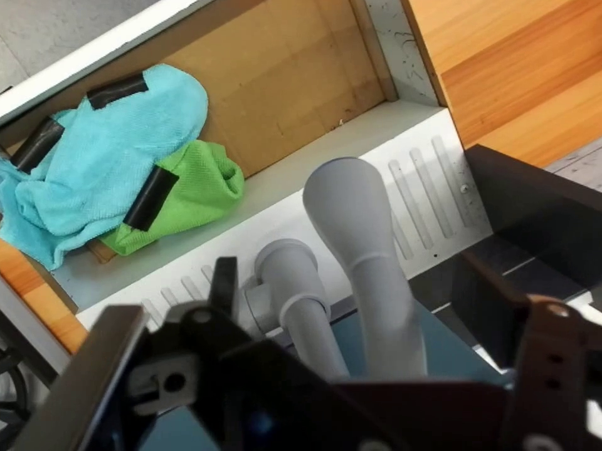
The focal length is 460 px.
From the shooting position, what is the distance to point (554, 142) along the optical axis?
371 mm

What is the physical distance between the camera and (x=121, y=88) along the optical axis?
0.38 metres

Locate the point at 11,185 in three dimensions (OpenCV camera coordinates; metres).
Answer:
(-0.230, -0.032, 0.352)

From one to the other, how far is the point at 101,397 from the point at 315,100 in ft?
1.25

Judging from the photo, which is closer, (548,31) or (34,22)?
(548,31)

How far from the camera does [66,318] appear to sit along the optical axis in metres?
0.36

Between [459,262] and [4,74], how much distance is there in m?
0.90

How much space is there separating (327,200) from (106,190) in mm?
224

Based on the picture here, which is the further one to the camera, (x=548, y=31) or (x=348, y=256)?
(x=548, y=31)

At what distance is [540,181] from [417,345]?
191 millimetres

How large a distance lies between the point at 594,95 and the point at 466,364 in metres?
0.25

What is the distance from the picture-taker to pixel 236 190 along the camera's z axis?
0.35 metres

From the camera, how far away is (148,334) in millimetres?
111

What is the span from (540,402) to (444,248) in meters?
0.31

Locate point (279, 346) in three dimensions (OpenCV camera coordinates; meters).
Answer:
(-0.005, 0.026, 0.098)

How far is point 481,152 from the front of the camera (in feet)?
1.14

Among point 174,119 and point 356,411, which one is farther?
point 174,119

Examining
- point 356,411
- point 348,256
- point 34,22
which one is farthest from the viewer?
point 34,22

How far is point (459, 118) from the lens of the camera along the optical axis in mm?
352

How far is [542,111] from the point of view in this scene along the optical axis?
1.182 feet

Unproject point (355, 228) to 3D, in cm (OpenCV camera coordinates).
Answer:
(2.0, 0.1, 17.3)

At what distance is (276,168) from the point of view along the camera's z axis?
1.433 feet

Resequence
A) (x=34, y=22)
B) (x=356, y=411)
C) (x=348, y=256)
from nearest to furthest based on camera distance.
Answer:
(x=356, y=411) → (x=348, y=256) → (x=34, y=22)
